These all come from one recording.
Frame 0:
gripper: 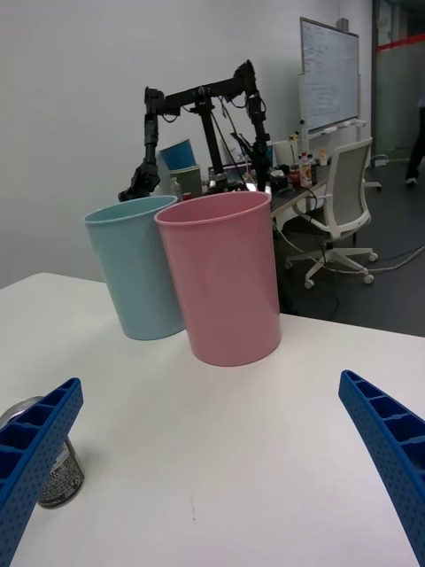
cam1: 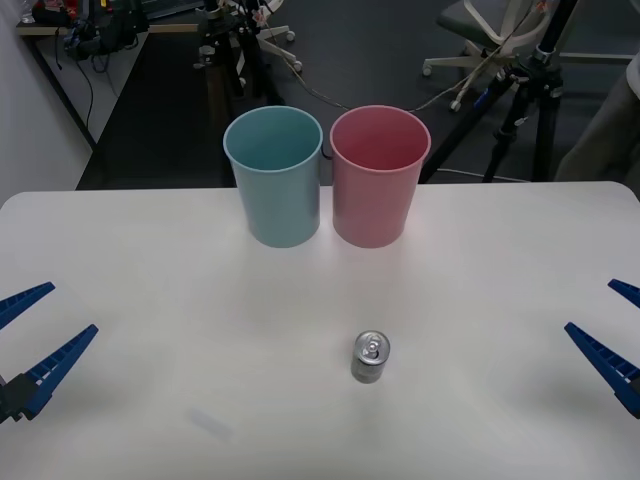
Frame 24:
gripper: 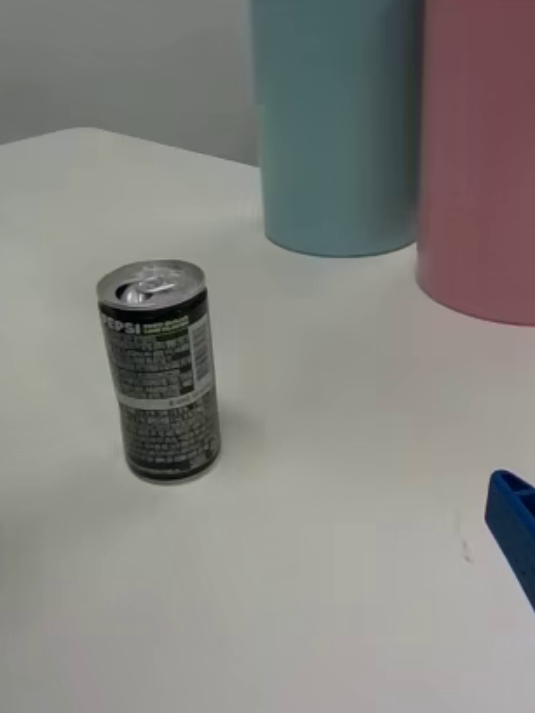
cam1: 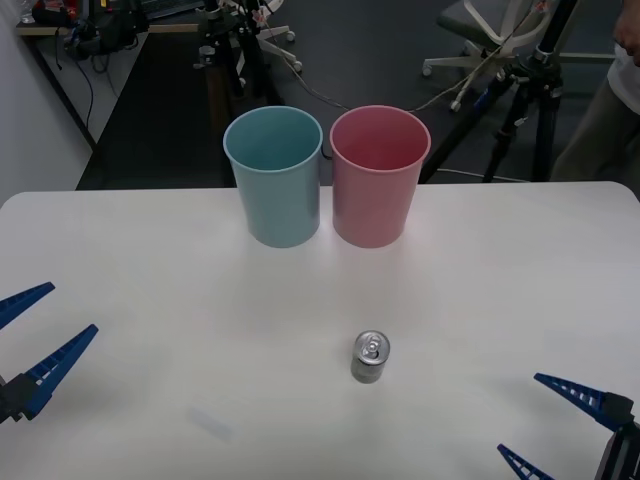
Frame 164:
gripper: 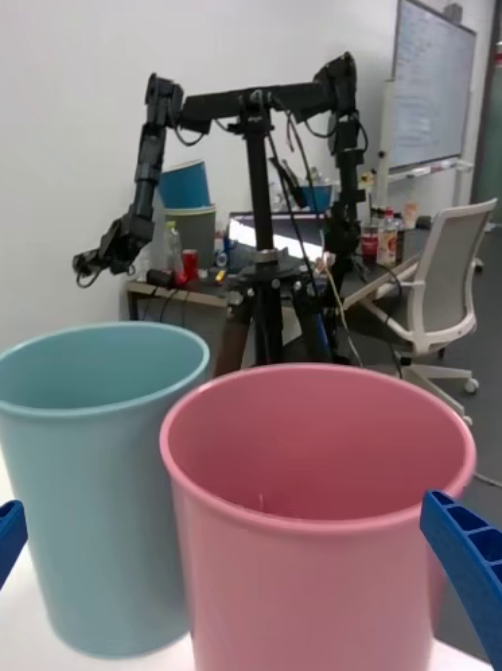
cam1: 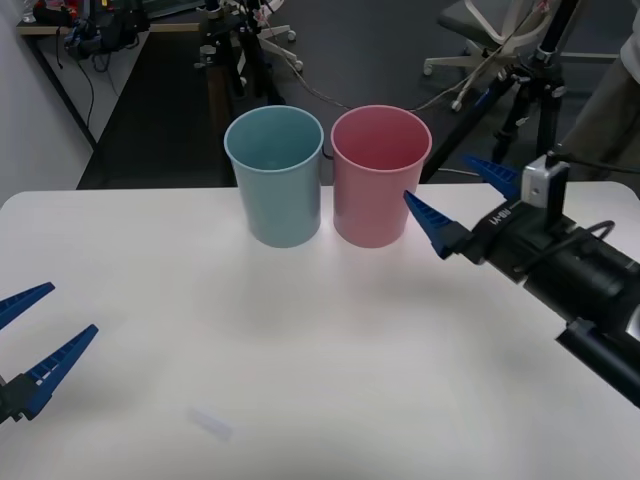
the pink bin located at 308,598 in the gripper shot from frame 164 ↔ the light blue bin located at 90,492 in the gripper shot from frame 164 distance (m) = 0.17
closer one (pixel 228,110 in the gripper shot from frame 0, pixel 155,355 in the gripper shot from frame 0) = pixel 155,355 in the gripper shot from frame 0
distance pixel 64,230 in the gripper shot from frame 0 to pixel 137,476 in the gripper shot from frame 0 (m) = 1.56
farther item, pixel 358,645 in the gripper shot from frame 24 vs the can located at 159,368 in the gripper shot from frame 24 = can located at 159,368 in the gripper shot from frame 24
